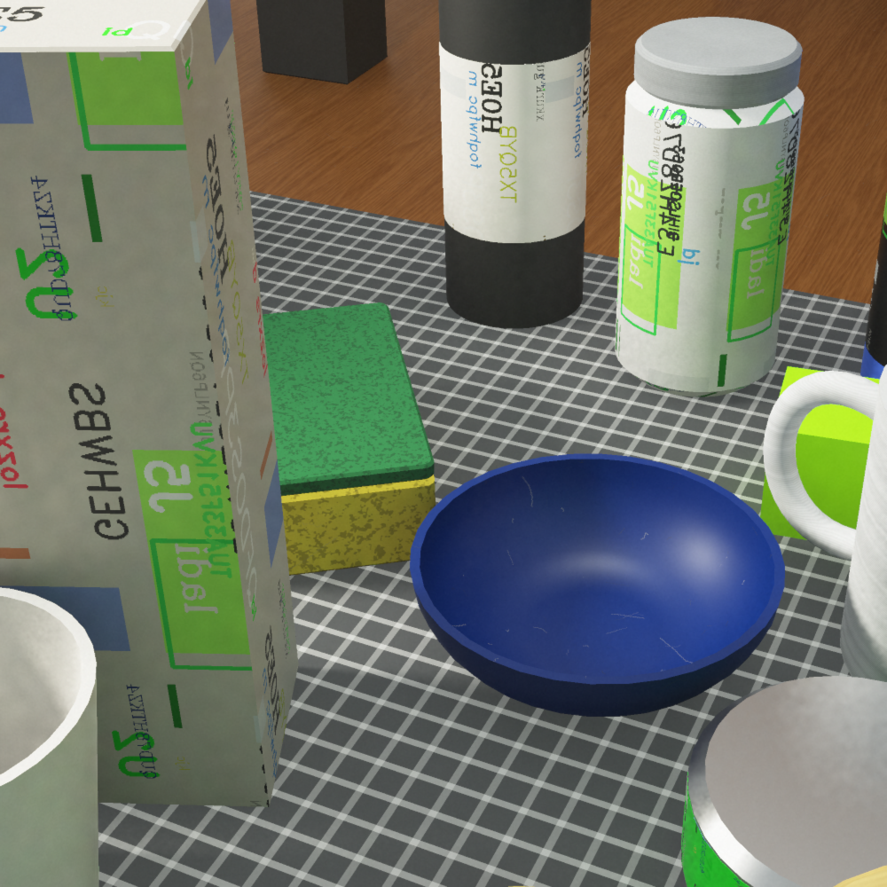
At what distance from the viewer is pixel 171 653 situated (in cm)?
38.6

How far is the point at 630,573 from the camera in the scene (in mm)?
490

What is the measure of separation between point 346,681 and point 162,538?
11.2cm

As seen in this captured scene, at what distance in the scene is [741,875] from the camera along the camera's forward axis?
13.91 inches

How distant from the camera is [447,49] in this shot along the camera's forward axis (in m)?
0.589

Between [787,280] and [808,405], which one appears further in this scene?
[787,280]

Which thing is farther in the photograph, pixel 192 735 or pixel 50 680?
pixel 192 735

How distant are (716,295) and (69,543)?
0.282 m

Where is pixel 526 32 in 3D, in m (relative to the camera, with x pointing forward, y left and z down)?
(0.569, -0.031, -0.155)

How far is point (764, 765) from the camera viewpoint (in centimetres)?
37.7

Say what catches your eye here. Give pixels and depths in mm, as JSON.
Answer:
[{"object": "bowl", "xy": [596, 582], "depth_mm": 489}, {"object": "mug", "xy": [824, 531], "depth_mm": 473}]

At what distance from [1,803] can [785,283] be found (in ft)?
6.386

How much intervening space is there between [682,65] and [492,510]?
16.8 centimetres

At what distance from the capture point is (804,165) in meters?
2.498

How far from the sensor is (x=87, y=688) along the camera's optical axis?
0.339 metres

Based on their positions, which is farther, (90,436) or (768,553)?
(768,553)

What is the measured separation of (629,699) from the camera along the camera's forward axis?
0.409 m

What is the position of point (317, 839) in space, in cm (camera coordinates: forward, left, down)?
(40.6, 3.4, 10.7)
